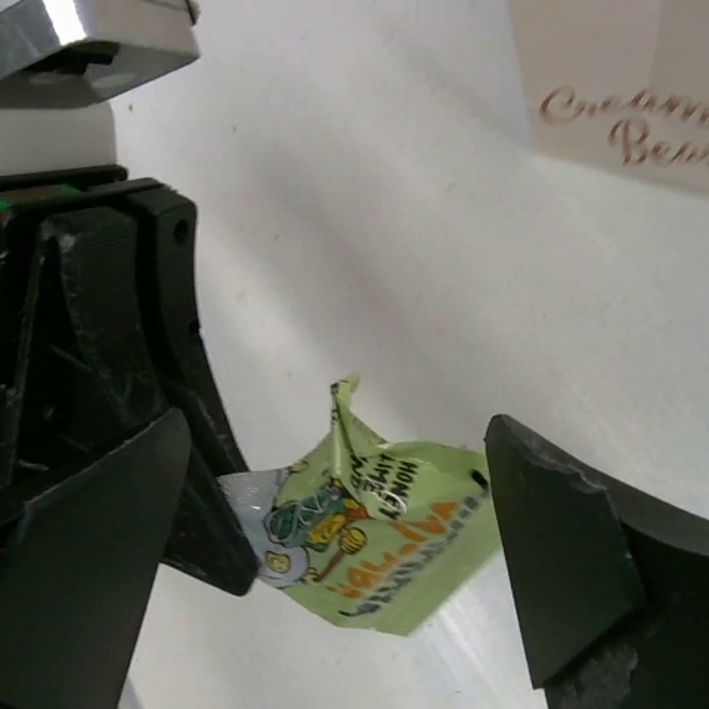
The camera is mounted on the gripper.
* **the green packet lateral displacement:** right by 0.9cm
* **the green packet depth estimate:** 17.3cm
